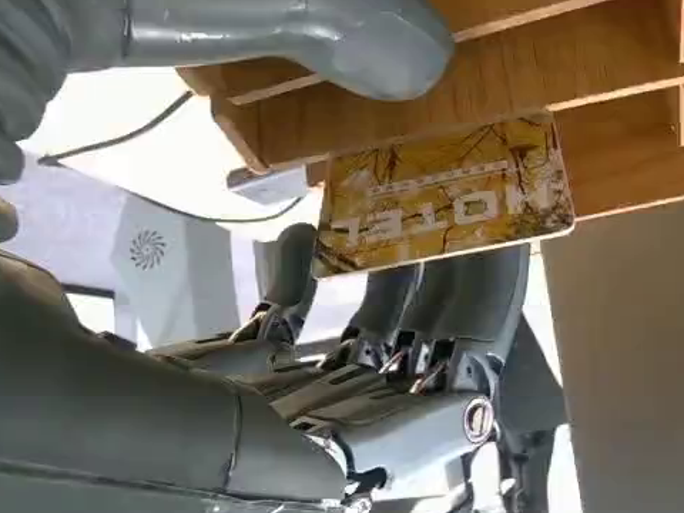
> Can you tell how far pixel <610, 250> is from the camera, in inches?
10.8 inches
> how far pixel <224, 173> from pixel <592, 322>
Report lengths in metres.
0.301 metres
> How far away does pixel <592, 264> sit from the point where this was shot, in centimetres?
27.7 centimetres
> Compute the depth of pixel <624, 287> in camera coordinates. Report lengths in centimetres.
26.5 centimetres
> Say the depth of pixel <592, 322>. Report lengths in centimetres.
26.5 centimetres
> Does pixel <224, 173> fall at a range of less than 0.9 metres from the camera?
yep
